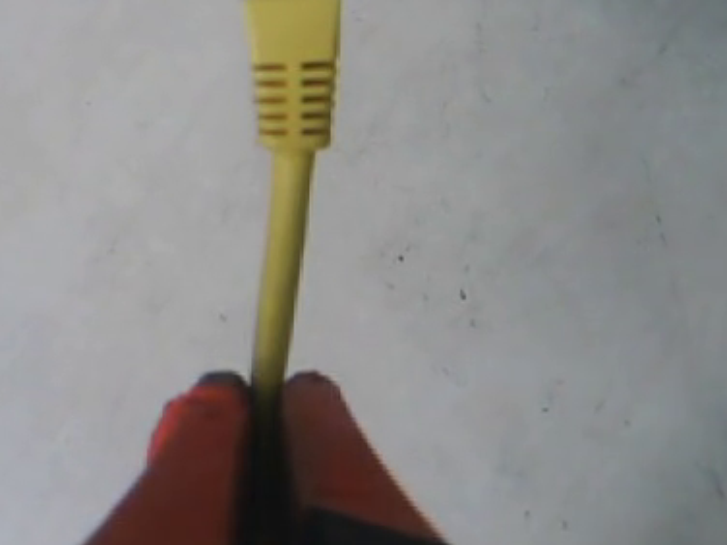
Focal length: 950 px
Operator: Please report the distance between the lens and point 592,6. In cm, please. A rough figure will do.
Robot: roughly 24 centimetres
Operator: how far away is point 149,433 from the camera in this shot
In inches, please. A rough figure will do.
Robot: roughly 10 inches
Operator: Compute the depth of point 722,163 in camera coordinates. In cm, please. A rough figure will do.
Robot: roughly 23 centimetres
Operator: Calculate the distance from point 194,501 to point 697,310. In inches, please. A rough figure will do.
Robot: roughly 7 inches
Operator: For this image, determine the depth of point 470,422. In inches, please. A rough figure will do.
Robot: roughly 9 inches
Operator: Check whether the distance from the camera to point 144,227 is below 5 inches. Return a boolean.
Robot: false
